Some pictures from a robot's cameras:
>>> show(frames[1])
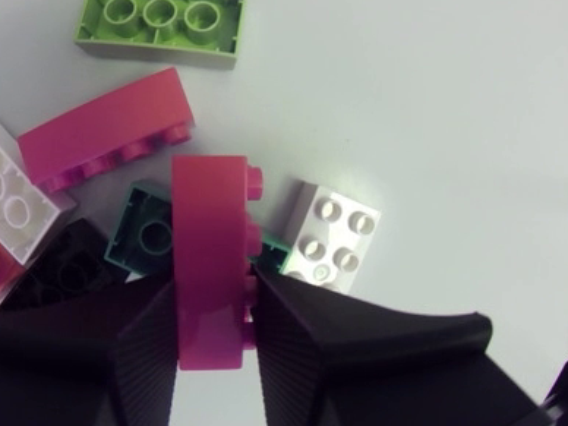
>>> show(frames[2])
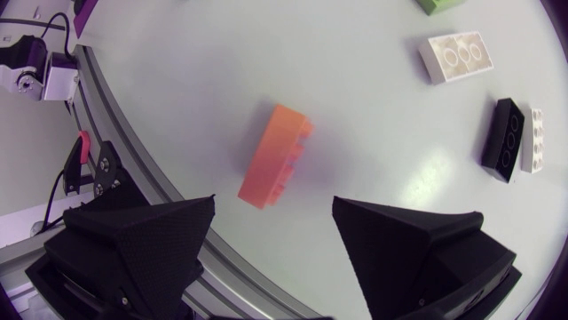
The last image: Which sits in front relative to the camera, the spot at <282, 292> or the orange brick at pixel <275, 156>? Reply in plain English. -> The orange brick at pixel <275, 156> is the nearer one.
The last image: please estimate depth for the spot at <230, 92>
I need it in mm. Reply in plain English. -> Its depth is about 152 mm.
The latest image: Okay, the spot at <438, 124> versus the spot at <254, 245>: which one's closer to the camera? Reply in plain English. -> The spot at <438, 124>, by the look of it.
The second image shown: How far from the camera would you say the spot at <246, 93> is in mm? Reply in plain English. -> Maybe 149 mm.
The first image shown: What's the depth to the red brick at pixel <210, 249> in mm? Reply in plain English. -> Roughly 102 mm.
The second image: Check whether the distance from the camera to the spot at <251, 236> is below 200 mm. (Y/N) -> Y.
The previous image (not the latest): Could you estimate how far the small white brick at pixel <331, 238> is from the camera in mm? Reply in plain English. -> Somewhere near 131 mm.
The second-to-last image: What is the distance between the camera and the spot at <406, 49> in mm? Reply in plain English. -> 144 mm.
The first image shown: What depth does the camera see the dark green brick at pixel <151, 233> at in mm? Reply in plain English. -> I'd say 114 mm.
